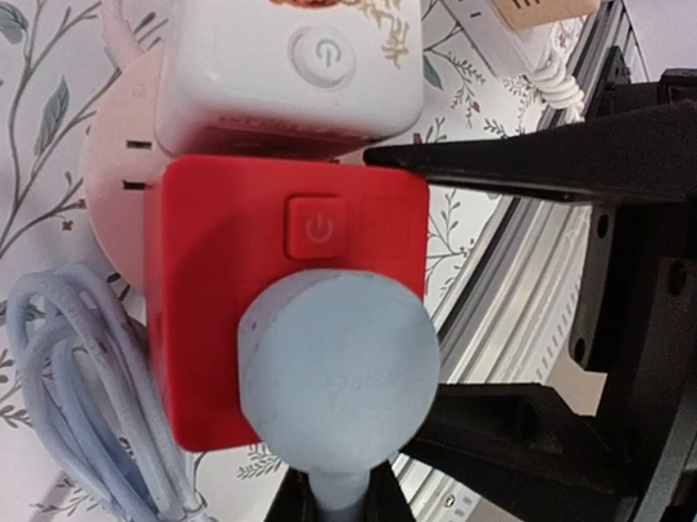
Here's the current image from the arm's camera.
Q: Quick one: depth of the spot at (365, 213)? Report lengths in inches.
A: Roughly 3.5 in from the viewpoint.
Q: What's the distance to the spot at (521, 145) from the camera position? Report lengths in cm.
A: Approximately 8.3 cm.
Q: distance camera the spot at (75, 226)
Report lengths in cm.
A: 13.4 cm, roughly.
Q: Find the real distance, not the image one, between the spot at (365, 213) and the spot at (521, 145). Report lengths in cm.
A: approx 3.6 cm
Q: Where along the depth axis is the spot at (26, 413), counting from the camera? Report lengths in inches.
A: Maybe 5.0 in.
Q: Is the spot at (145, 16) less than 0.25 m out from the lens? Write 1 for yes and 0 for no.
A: 1
